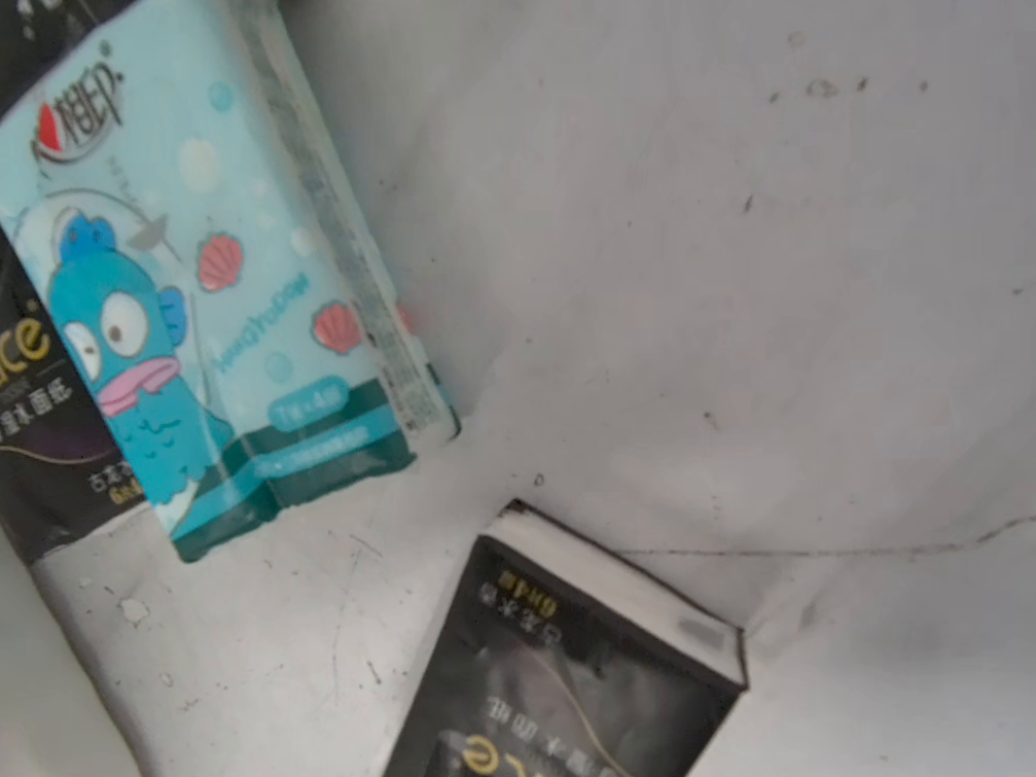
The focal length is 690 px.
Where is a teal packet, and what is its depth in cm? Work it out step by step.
Position in the image: (158, 177)
Edges: (51, 316), (349, 186)
Apparent size = sqrt((349 - 51)^2 + (316 - 186)^2) = 325 px
True size ≈ 5.4 cm
Distance from the camera = focal length * true size / apparent size = 690 * 5.4 / 325 = 11.5 cm
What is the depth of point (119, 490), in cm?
13.4
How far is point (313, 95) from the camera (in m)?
0.122
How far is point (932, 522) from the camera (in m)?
0.110
